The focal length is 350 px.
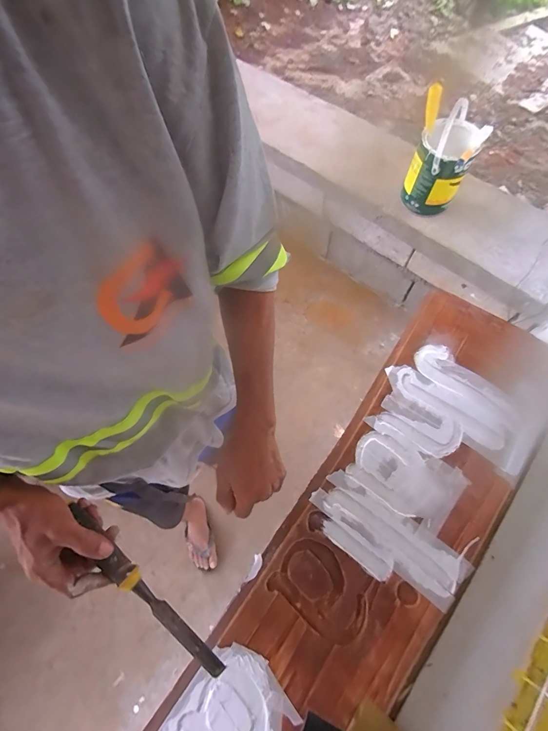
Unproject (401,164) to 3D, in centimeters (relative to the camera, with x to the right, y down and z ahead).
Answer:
(45.9, -72.7, 125.2)

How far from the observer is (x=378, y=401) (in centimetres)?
57.1

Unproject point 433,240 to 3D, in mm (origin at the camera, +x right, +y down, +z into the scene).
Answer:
(507, -396, 1100)

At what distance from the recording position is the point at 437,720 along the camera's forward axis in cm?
44.1

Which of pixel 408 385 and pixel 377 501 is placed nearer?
pixel 377 501

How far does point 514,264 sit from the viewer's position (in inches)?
40.27

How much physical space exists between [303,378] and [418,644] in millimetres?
1068

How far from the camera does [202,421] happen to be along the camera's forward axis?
0.521 m

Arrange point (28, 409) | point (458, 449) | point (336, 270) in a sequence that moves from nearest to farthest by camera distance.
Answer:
point (28, 409), point (458, 449), point (336, 270)

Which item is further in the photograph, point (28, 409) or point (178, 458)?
point (178, 458)

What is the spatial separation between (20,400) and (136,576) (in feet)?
0.775

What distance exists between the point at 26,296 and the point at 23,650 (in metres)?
1.480

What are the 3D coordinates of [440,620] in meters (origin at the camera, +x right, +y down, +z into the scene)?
(0.216, 0.331, 0.450)

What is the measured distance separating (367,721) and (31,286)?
56.5 cm

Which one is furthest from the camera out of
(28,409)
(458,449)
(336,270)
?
(336,270)

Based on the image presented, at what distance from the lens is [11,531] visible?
1.170 feet

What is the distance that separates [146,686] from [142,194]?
1.436 metres

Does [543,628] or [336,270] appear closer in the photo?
[543,628]

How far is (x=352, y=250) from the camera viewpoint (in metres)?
1.544

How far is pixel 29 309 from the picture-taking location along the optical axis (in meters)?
0.219

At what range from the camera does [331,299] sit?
160.7cm

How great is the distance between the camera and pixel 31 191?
0.597 feet

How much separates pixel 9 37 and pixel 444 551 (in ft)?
2.036
